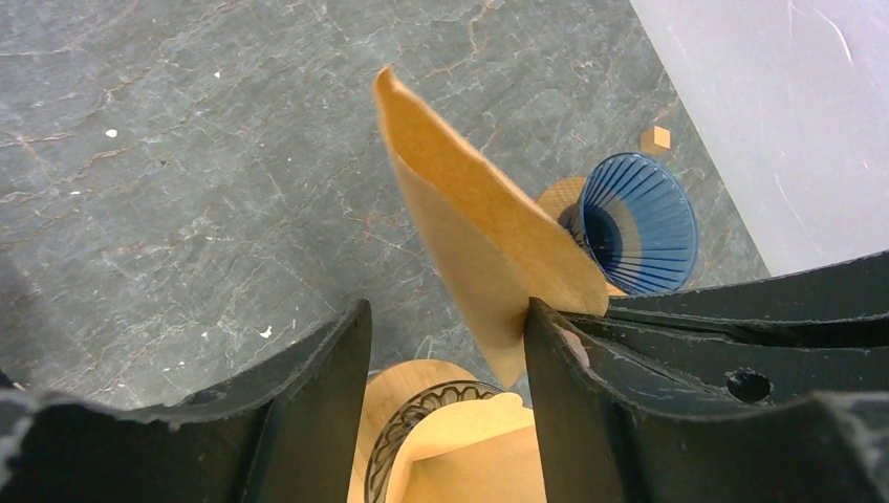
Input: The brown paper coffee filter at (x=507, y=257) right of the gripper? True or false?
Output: true
